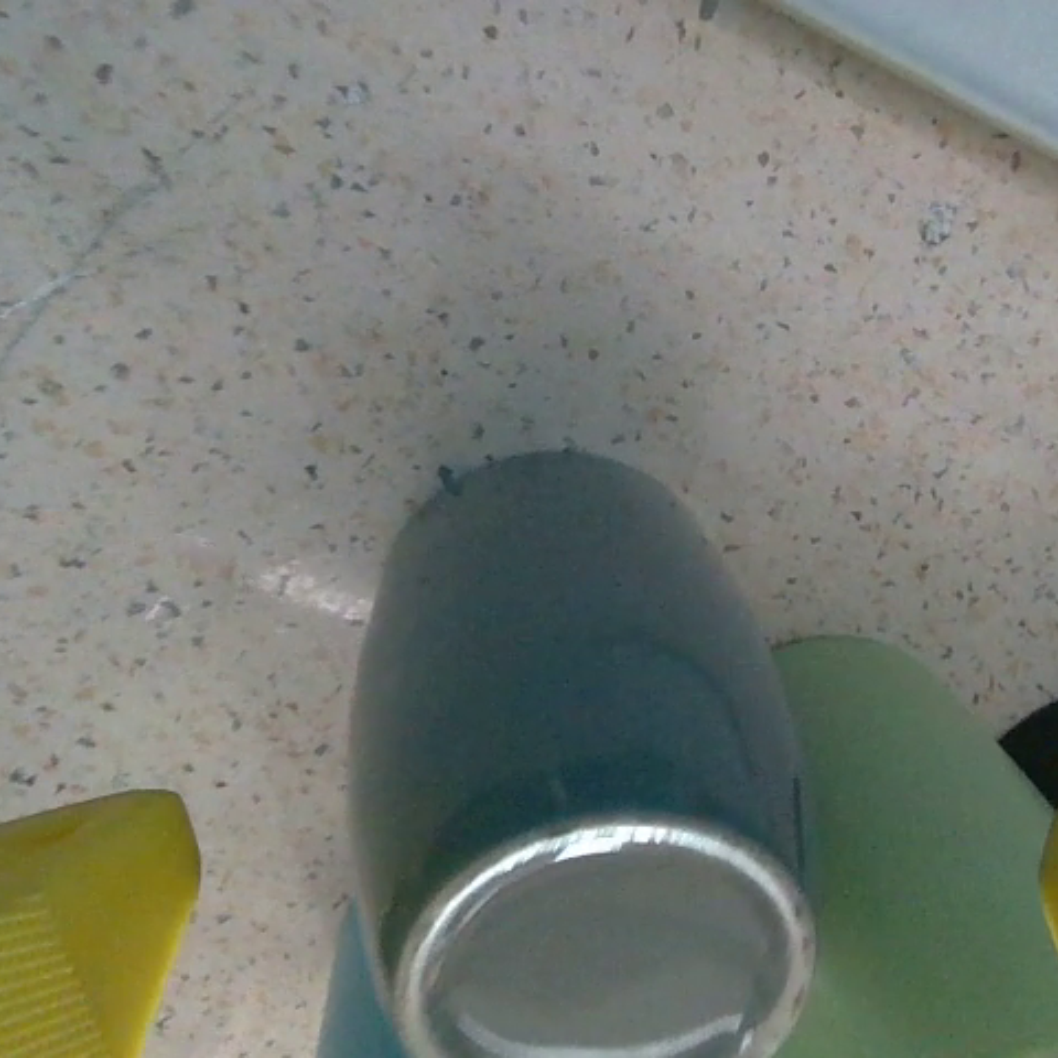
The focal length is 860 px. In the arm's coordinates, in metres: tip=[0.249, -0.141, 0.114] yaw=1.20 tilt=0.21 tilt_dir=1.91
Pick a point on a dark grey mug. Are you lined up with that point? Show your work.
Dark grey mug: pixel (563, 664)
Where the gripper would land: (611, 824)
Gap right in the picture ≈ -0.003 m
Gap up in the picture ≈ 0.008 m
Picture right, in the arm's axes = (cos(yaw), sin(yaw)) = (cos(1.20), sin(1.20)) = (0.362, 0.932)
Picture up, in the arm's axes = (-sin(yaw), cos(yaw)) = (-0.932, 0.362)
Move = gap right × picture right + gap up × picture up = -0.003 × (0.362, 0.932) + 0.008 × (-0.932, 0.362) = (-0.009, 0.000) m
New position = tip + move = (0.249, -0.141) + (-0.009, 0.000) = (0.240, -0.141) m
Length of the move = √((-0.009)² + 0.000²) = 0.009 m
Lined up (within 0.02 m)? 0.009 < 0.02, so yes
